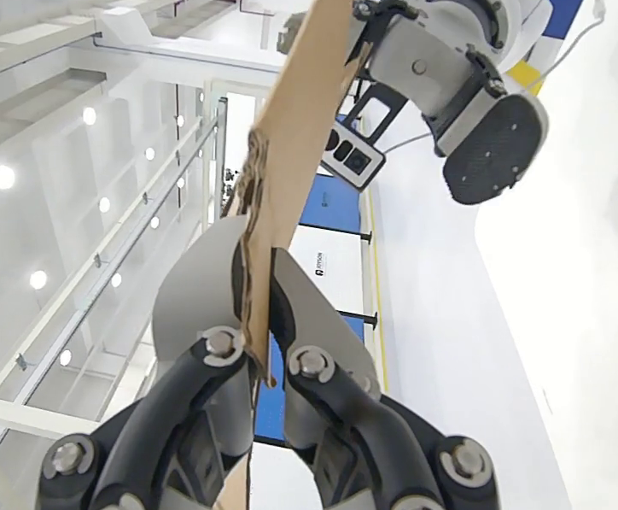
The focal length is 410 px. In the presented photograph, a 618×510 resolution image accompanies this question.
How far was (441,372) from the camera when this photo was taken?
2437 mm

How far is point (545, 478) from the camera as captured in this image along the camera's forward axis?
1.44 meters

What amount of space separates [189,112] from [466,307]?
6163mm

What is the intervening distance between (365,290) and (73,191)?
3.75 metres

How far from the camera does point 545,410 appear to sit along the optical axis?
48.2 cm

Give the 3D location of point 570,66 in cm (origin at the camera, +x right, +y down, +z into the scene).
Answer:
(34.2, -24.7, 55.4)

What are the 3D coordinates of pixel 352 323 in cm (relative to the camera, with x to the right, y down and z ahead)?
(41.7, 66.8, 406.3)

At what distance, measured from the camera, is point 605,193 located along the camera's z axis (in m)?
0.46

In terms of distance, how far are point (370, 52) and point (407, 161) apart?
13.103 feet

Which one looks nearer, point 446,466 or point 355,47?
point 446,466

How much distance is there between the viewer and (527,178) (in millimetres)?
609

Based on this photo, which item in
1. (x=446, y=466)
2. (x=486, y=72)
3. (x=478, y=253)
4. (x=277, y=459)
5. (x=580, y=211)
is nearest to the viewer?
(x=446, y=466)

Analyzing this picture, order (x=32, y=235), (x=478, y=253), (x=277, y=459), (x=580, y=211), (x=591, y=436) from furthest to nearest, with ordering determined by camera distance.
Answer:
(x=32, y=235) → (x=277, y=459) → (x=478, y=253) → (x=580, y=211) → (x=591, y=436)

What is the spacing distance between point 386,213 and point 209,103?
164.65 inches

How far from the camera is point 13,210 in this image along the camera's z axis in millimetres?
3996

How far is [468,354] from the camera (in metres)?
2.17

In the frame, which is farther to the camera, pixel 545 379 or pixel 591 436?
pixel 545 379

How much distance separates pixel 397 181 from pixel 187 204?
154.47 inches

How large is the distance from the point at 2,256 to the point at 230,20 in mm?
5516

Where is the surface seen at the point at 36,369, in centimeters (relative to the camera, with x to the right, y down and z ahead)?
(-274.7, 115.8, 380.9)

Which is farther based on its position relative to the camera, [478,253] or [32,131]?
[32,131]

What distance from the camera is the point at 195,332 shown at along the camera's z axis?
9.8 centimetres

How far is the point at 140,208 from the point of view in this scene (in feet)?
19.78
